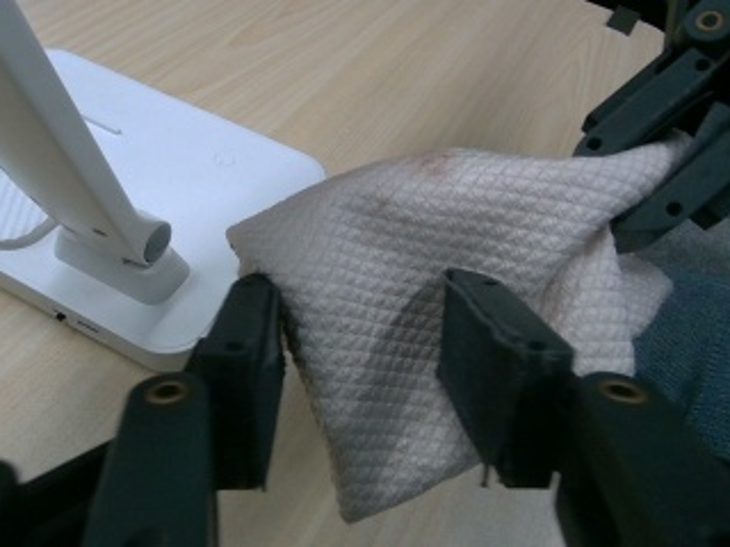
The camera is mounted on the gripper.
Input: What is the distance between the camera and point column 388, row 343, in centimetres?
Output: 9.5 centimetres
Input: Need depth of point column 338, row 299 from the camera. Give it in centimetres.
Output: 9.2 centimetres
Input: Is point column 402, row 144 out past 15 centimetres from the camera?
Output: Yes
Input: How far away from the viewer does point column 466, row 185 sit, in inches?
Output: 4.1 inches
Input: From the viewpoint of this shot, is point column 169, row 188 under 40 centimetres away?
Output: Yes
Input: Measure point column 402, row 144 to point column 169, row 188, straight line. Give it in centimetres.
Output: 13.0 centimetres
